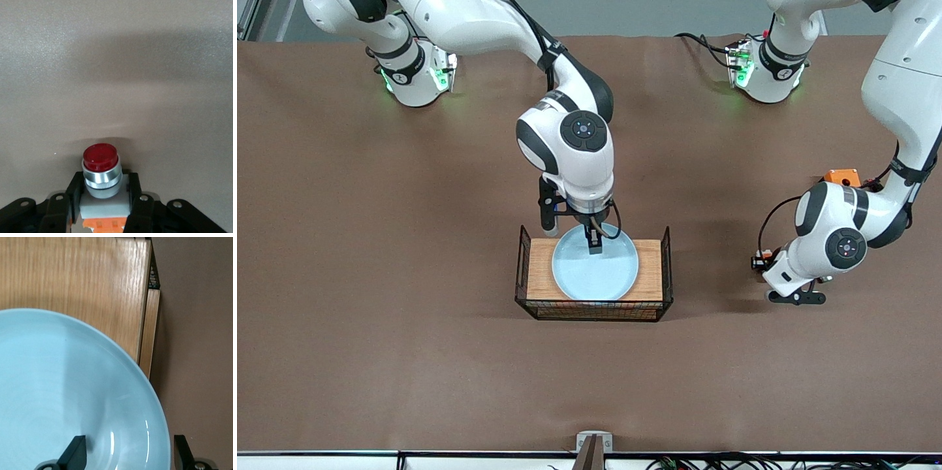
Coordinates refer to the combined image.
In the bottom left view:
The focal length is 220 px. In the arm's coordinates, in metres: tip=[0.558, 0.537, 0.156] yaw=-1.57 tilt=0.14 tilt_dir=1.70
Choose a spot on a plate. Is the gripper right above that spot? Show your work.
Plate: at (46, 408)
Where the gripper would land: (129, 444)
Gap right in the image ≈ -0.053 m
Gap up in the image ≈ 0.031 m
Image right, in the arm's axes = (cos(yaw), sin(yaw)) = (cos(-1.57), sin(-1.57)) = (0.001, -1.000)
Image up, in the arm's axes = (-sin(yaw), cos(yaw)) = (1.000, 0.001)
Move = gap right · image right + gap up · image up = -0.053 · (0.001, -1.000) + 0.031 · (1.000, 0.001) = (0.031, 0.053) m
Goal = tip + move = (0.558, 0.537) + (0.031, 0.053) = (0.589, 0.590) m
Distance to move = √(0.031² + 0.053²) = 0.061 m
Lined up (within 0.02 m)? 0.061 ≥ 0.02, so no
